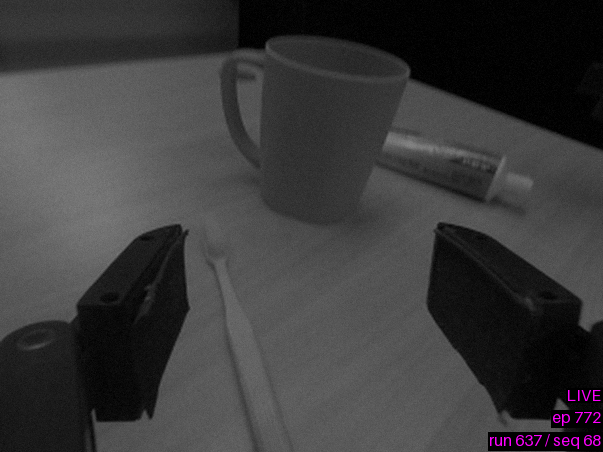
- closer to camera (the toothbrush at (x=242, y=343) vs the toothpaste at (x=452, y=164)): toothbrush
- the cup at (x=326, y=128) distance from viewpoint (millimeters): 230
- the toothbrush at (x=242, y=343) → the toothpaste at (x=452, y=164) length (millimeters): 235
